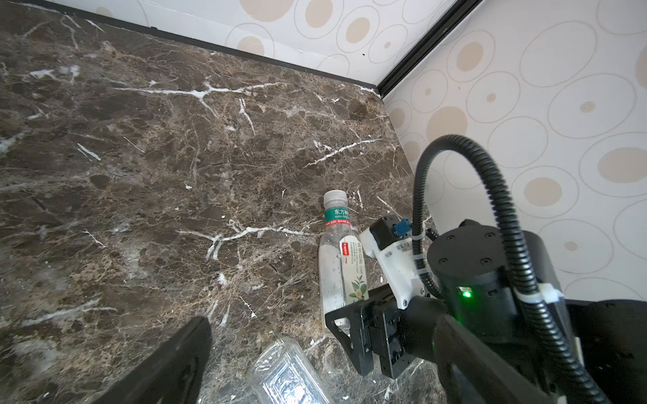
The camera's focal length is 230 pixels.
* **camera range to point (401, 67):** 65.6 cm
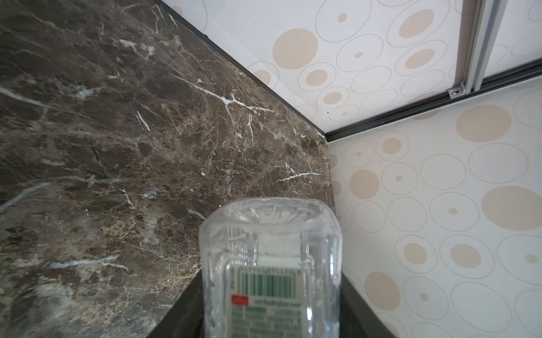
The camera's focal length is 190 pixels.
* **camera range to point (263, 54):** 44.9 cm
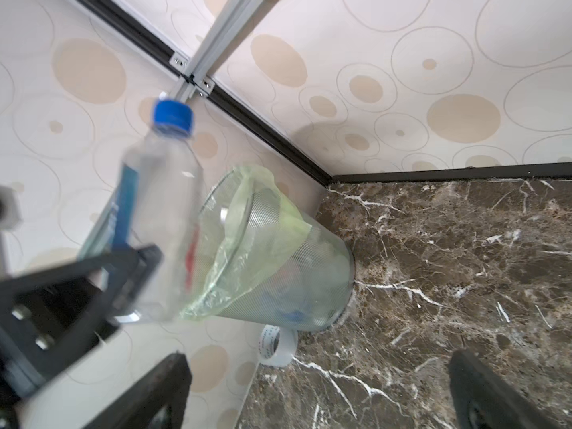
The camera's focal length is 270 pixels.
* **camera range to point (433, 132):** 44.3 cm
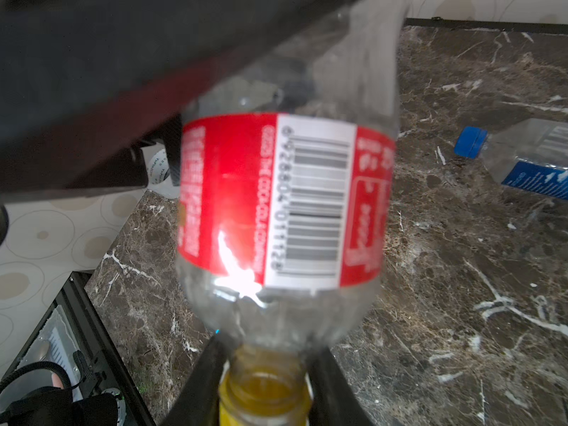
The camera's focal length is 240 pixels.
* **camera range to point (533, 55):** 32.2 cm
